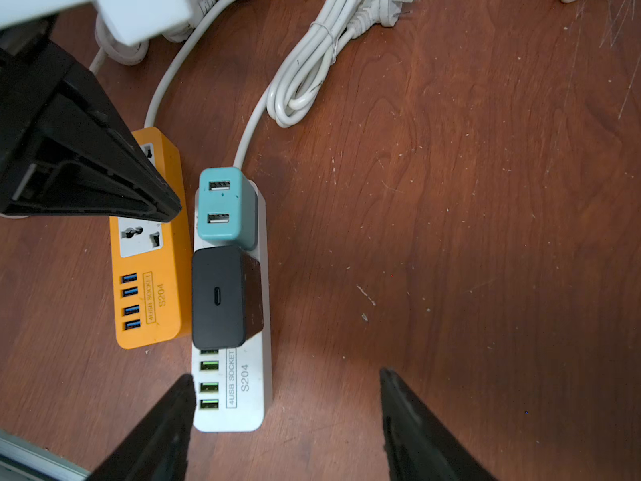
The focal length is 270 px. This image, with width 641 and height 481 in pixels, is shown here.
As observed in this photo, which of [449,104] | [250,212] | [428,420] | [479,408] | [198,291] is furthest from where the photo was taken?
[449,104]

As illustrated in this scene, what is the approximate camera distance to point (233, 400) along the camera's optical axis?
0.514ft

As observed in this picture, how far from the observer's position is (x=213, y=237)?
0.448ft

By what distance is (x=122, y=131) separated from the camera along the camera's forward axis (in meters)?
0.120

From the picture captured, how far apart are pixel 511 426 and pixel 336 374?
0.122 metres

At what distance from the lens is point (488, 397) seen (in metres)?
0.205

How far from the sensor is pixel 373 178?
23.1 cm

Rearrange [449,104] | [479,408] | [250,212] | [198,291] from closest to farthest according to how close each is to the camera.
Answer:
[198,291]
[250,212]
[479,408]
[449,104]

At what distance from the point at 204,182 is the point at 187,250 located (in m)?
0.088

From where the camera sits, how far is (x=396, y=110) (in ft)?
0.799

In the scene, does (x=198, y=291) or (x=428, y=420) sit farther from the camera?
(x=198, y=291)

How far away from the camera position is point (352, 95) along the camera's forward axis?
24.7cm

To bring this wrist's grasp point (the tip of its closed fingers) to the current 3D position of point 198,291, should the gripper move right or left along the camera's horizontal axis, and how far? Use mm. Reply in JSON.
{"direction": "left", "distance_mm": 51}

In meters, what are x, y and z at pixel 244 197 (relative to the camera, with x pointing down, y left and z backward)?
(-0.022, 0.043, -0.144)

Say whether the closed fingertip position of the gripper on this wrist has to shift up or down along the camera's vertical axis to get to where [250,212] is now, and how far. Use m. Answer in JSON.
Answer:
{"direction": "up", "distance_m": 0.065}

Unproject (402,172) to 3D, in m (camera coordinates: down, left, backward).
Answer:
(-0.053, -0.066, -0.232)

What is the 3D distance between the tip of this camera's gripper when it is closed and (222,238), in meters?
0.078

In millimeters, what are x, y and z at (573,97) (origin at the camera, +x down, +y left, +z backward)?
(-112, -211, -251)

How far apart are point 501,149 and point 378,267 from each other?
0.138 m

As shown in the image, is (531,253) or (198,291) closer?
(198,291)

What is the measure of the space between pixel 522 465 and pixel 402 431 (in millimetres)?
185

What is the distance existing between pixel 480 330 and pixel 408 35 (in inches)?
9.68

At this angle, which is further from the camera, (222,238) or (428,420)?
(222,238)

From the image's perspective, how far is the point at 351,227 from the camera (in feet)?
0.731

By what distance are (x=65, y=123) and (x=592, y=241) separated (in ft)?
1.093

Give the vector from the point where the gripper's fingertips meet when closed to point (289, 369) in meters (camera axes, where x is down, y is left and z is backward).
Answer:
(0.041, 0.015, -0.108)

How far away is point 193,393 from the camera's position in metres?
0.088
